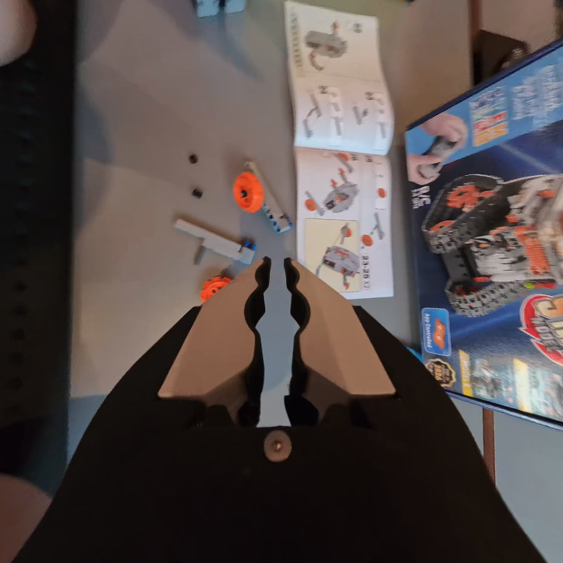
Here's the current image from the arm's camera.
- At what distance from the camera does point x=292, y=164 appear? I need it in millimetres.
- 283 millimeters.
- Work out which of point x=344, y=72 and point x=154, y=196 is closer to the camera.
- Point x=154, y=196.
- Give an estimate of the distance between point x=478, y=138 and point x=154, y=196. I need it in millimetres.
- 334 millimeters.
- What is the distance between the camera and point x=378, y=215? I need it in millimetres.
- 301 millimeters.
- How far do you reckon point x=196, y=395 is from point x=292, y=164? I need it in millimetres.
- 280 millimeters.
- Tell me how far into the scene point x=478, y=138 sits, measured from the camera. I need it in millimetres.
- 236 millimeters.
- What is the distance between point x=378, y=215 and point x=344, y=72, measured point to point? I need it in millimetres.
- 179 millimeters.
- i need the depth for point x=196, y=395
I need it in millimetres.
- 64 millimeters.
